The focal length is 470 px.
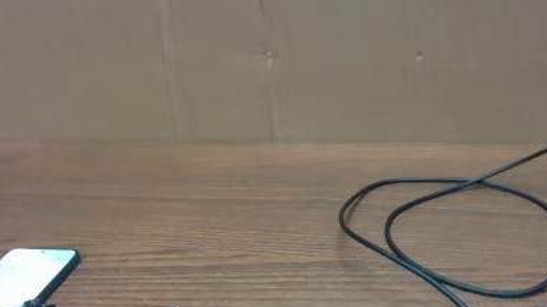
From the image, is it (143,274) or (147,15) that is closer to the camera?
(143,274)

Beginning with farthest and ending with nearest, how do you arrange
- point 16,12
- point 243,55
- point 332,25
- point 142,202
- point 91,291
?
1. point 16,12
2. point 243,55
3. point 332,25
4. point 142,202
5. point 91,291

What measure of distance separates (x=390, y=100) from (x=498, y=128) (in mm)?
139

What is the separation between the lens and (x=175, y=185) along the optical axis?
0.560 m

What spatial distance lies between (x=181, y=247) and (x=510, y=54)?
42.5cm

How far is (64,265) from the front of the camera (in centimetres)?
42.2

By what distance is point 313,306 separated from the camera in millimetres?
353

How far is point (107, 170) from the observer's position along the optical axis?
2.032 ft

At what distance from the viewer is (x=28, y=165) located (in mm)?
661

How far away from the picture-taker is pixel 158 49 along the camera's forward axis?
64.0 centimetres

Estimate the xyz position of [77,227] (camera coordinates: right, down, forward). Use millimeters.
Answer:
(-204, 77, 497)

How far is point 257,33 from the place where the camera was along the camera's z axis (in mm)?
598

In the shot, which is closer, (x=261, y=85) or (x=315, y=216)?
(x=315, y=216)

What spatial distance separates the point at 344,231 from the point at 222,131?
28.7cm

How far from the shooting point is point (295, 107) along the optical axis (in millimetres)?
626

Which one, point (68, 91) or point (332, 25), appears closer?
point (332, 25)

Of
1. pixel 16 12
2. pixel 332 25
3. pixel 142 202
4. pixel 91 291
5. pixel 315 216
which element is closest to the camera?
pixel 91 291

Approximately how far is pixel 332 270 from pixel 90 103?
0.477 m

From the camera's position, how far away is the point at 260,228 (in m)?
0.459

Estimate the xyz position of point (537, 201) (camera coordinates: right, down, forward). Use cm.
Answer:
(26.0, 4.7, 44.6)

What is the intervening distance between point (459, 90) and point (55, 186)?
0.512 meters

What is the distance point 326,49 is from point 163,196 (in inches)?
10.47

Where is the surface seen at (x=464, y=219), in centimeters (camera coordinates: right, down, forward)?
(18.1, 6.3, 43.4)
